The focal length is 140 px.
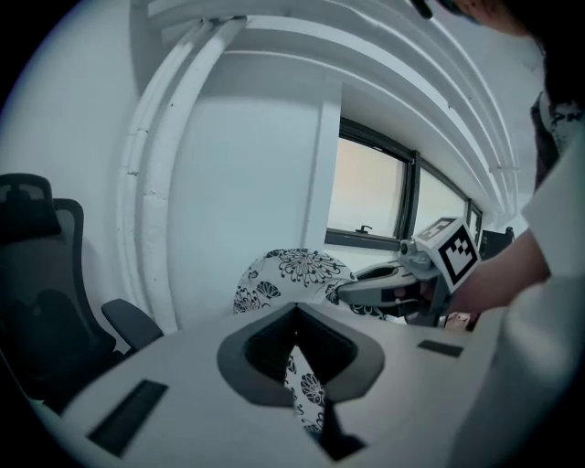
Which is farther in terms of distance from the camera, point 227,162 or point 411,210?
point 411,210

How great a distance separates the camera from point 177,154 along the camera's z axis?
440 millimetres

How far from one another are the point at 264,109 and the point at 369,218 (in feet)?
2.923

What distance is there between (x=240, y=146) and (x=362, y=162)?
30.17 inches

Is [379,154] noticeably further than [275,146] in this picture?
Yes

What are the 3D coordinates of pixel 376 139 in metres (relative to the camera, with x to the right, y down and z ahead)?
(0.563, -0.644, 0.730)

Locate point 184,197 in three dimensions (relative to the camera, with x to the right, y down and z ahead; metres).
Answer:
(-0.452, -0.157, 0.482)

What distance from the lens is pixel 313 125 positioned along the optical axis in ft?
1.621

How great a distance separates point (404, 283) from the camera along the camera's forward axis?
135 millimetres

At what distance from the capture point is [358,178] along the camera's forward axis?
32.58 inches

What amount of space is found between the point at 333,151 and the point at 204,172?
1.780ft

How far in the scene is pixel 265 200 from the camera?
0.533 metres

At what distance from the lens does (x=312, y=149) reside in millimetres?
515

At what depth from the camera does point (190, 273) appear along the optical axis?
54.1cm

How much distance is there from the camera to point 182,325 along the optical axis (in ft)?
1.897

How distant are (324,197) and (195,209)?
21.42 inches

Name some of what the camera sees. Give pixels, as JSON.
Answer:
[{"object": "printed fabric", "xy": [306, 388]}]
